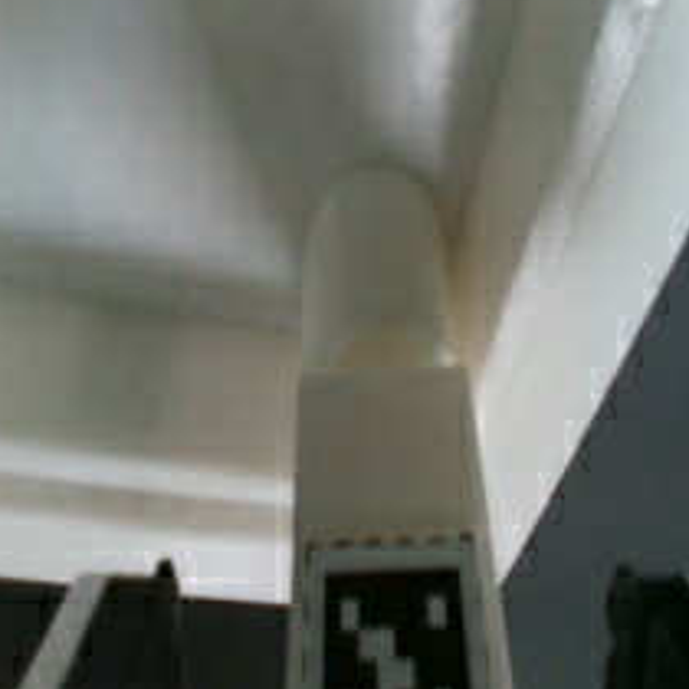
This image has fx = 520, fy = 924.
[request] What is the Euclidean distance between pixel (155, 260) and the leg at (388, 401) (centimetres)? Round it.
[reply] 6 cm
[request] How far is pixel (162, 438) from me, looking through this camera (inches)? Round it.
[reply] 5 in
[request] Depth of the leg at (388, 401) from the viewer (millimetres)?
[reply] 93 mm
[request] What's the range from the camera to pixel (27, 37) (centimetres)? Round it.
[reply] 10 cm
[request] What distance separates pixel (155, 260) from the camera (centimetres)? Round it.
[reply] 13 cm
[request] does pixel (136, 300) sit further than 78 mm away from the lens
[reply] Yes
